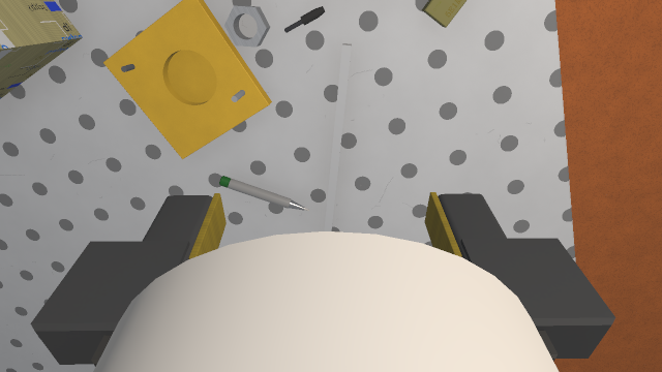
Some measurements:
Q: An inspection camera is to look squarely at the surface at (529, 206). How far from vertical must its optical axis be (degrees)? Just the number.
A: 0
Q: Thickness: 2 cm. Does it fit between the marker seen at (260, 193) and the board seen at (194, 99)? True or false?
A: True.
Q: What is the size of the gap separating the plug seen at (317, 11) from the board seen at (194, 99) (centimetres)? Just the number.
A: 5
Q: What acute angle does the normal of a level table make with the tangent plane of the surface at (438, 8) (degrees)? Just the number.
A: 90
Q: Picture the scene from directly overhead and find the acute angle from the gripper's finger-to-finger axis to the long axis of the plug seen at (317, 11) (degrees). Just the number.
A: 27
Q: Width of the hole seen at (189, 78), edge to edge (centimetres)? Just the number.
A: 5
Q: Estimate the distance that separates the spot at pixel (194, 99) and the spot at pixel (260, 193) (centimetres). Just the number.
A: 11
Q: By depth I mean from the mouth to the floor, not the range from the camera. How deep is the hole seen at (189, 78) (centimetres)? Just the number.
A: 1
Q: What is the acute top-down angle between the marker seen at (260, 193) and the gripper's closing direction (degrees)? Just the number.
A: 20
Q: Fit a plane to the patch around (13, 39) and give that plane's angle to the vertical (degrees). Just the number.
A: 0
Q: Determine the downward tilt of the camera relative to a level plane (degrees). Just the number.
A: 64
